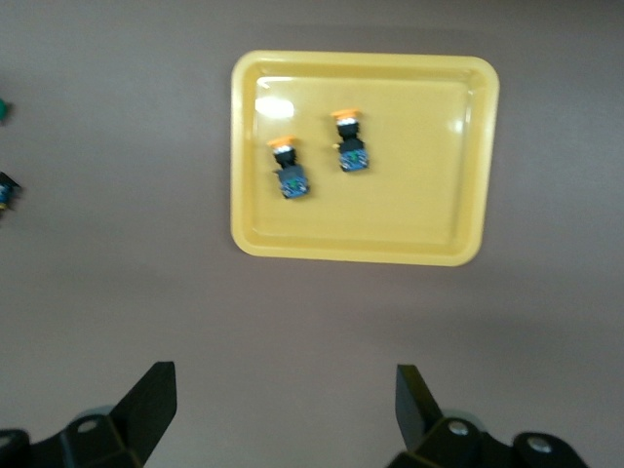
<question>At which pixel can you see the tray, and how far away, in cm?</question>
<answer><419, 194>, 51.8 cm</answer>
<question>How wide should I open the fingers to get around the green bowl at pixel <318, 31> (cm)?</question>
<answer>I can't spot any green bowl.</answer>
